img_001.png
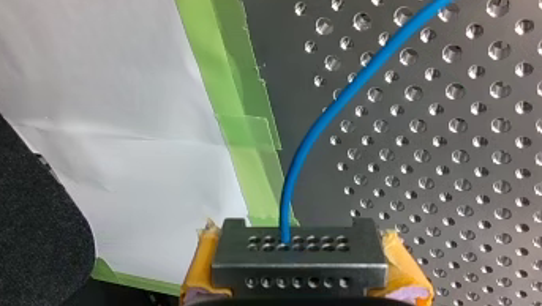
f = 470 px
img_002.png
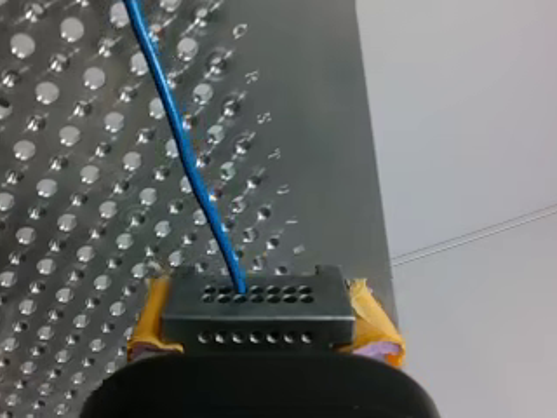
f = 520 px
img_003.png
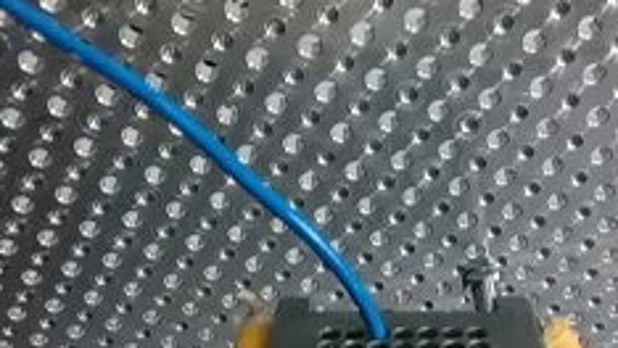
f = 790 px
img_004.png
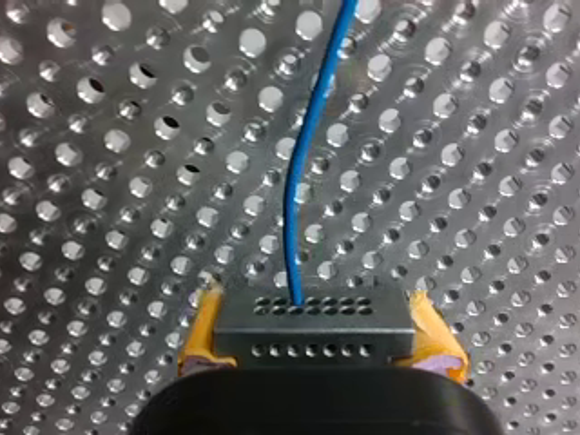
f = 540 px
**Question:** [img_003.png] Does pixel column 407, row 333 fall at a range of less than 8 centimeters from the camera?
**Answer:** no

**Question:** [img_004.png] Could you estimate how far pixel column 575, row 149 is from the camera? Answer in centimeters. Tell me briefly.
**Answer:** About 20.8 centimeters.

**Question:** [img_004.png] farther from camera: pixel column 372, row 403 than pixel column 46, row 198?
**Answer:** no

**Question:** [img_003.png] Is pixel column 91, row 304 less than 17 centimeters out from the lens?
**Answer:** no

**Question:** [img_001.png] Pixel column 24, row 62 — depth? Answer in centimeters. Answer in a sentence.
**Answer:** The camera is 39.5 centimeters from pixel column 24, row 62.

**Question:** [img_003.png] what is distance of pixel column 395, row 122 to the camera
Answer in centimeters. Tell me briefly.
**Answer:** About 31.7 centimeters.

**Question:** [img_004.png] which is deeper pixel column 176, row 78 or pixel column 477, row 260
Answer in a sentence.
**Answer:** The more distant is pixel column 477, row 260.

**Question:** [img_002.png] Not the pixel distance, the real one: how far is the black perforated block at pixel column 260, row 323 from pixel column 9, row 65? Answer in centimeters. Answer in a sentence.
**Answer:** My estimate is 16.0 centimeters.

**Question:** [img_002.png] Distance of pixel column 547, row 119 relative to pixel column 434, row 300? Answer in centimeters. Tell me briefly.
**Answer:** Just about 42.8 centimeters.

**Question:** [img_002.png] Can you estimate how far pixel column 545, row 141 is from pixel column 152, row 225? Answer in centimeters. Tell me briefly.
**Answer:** roughly 107.4 centimeters

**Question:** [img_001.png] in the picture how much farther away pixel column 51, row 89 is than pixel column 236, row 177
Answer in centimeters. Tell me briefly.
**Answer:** 5.6 centimeters more distance.

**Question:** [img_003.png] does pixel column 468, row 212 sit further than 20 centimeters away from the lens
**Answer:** yes

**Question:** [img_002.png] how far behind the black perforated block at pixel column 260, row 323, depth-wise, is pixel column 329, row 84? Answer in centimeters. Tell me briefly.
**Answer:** Around 13.1 centimeters, I think.

